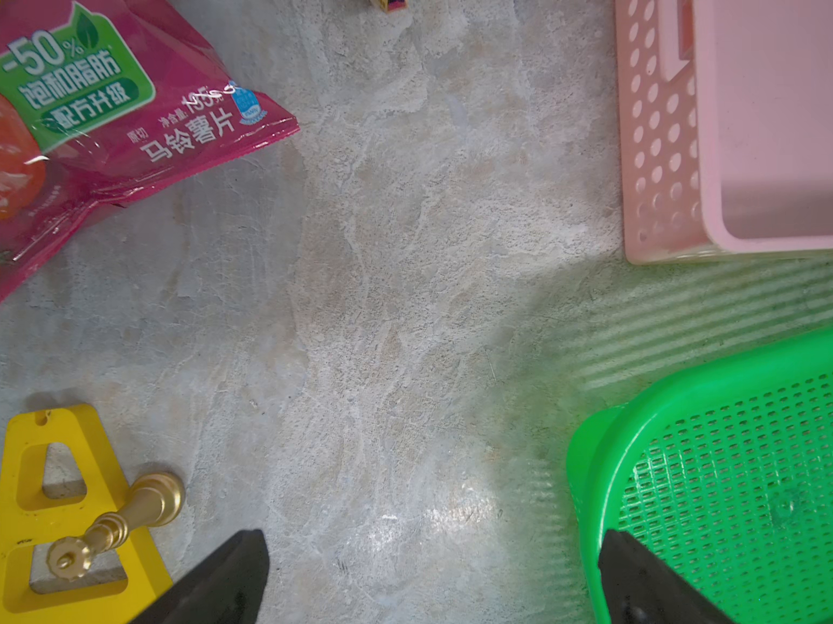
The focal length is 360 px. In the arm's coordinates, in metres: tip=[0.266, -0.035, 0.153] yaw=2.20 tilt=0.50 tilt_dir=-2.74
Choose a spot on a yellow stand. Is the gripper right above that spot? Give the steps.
Yellow stand: at (23, 617)
Spot straight below the gripper: (410, 422)
Gap right in the image: about -0.217 m
Gap up in the image: about -0.094 m
Image right, in the arm's axes = (cos(yaw), sin(yaw)) = (cos(2.20), sin(2.20)) = (-0.589, 0.808)
Image up, in the arm's axes = (-sin(yaw), cos(yaw)) = (-0.808, -0.589)
Move = gap right * image right + gap up * image up = -0.217 * (-0.589, 0.808) + (-0.094) * (-0.808, -0.589) = (0.204, -0.120) m
Goal = tip + move = (0.266, -0.035) + (0.204, -0.120) = (0.470, -0.155) m
Length of the move = sqrt(0.204^2 + (-0.120)^2) = 0.237 m
Lined up (within 0.02 m)? 0.237 >= 0.02, so no
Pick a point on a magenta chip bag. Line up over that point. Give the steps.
Magenta chip bag: at (88, 99)
Spot straight below the gripper: (410, 422)
Gap right in the image: about -0.144 m
Gap up in the image: about 0.149 m
Image right, in the arm's axes = (cos(yaw), sin(yaw)) = (cos(2.20), sin(2.20)) = (-0.589, 0.808)
Image up, in the arm's axes = (-sin(yaw), cos(yaw)) = (-0.808, -0.589)
Move = gap right * image right + gap up * image up = -0.144 * (-0.589, 0.808) + 0.149 * (-0.808, -0.589) = (-0.036, -0.204) m
Goal = tip + move = (0.266, -0.035) + (-0.036, -0.204) = (0.230, -0.239) m
Length of the move = sqrt((-0.036)^2 + (-0.204)^2) = 0.207 m
Lined up before moving (within 0.02 m)? 0.207 >= 0.02, so no
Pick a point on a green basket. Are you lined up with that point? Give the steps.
Green basket: at (777, 467)
Spot straight below the gripper: (410, 422)
Gap right in the image: about 0.251 m
Gap up in the image: about -0.033 m
Image right, in the arm's axes = (cos(yaw), sin(yaw)) = (cos(2.20), sin(2.20)) = (-0.589, 0.808)
Image up, in the arm's axes = (-sin(yaw), cos(yaw)) = (-0.808, -0.589)
Move = gap right * image right + gap up * image up = 0.251 * (-0.589, 0.808) + (-0.033) * (-0.808, -0.589) = (-0.121, 0.222) m
Goal = tip + move = (0.266, -0.035) + (-0.121, 0.222) = (0.145, 0.187) m
Length of the move = sqrt((-0.121)^2 + 0.222^2) = 0.253 m
Lined up (within 0.02 m)? 0.253 >= 0.02, so no
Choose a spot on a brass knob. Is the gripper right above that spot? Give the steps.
Brass knob: at (152, 505)
Spot straight below the gripper: (410, 422)
Gap right in the image: about -0.145 m
Gap up in the image: about -0.036 m
Image right, in the arm's axes = (cos(yaw), sin(yaw)) = (cos(2.20), sin(2.20)) = (-0.589, 0.808)
Image up, in the arm's axes = (-sin(yaw), cos(yaw)) = (-0.808, -0.589)
Move = gap right * image right + gap up * image up = -0.145 * (-0.589, 0.808) + (-0.036) * (-0.808, -0.589) = (0.114, -0.096) m
Goal = tip + move = (0.266, -0.035) + (0.114, -0.096) = (0.380, -0.131) m
Length of the move = sqrt(0.114^2 + (-0.096)^2) = 0.149 m
Lined up (within 0.02 m)? 0.149 >= 0.02, so no
